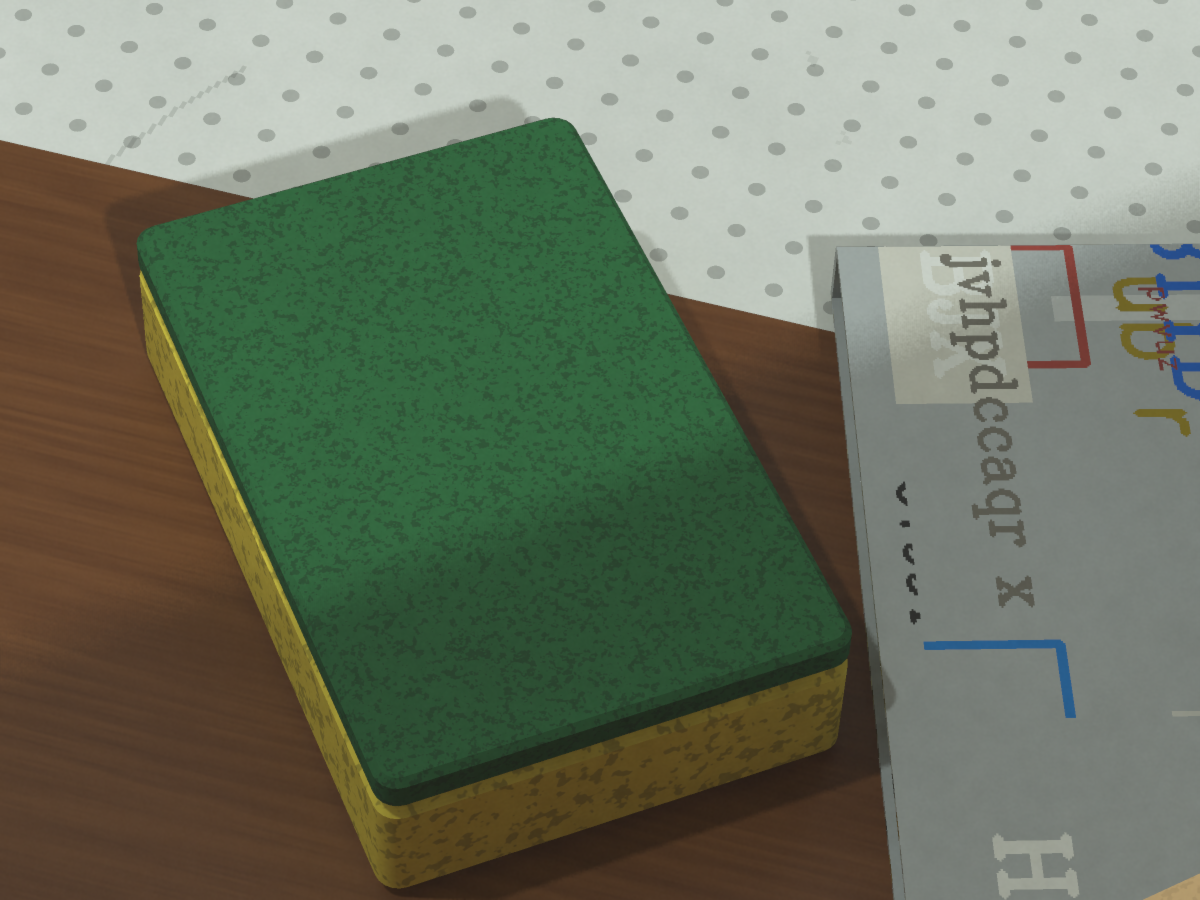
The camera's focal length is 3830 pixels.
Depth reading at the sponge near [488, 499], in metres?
~0.520 m
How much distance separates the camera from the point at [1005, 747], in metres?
~0.515 m
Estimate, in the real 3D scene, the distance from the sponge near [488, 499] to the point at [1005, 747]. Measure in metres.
~0.077 m
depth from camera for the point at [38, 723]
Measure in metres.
~0.527 m
